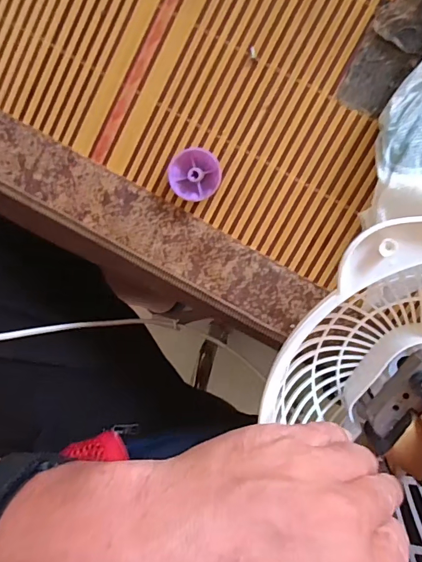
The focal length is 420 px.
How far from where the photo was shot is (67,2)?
28.0 cm

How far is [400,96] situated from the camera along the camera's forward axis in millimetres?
246

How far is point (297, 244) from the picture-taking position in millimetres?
296

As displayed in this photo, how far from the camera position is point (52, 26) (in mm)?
283

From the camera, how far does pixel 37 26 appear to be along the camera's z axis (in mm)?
283

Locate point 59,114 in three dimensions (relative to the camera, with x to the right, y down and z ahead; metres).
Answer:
(-0.109, -0.120, 0.297)

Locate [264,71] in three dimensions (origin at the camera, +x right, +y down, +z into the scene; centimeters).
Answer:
(3.7, -14.3, 27.4)

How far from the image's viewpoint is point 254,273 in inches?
11.95

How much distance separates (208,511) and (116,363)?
34.3 centimetres

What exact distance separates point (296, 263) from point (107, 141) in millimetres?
161

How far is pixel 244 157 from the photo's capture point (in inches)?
11.30

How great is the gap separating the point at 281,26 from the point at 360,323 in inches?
8.29

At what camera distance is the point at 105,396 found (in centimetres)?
49.2

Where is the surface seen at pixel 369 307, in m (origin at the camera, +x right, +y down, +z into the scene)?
(0.112, 0.018, 0.294)

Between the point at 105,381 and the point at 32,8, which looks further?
the point at 105,381

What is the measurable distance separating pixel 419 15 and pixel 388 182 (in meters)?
0.11

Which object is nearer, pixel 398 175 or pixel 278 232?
pixel 398 175

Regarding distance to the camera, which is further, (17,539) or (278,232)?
(278,232)

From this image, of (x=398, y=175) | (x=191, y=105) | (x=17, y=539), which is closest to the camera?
(x=17, y=539)

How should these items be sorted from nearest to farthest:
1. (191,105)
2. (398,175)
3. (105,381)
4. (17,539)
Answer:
(17,539) → (398,175) → (191,105) → (105,381)

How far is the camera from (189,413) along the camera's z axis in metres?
0.51

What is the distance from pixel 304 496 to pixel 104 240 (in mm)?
216

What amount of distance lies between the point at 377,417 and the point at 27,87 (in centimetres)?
32.7
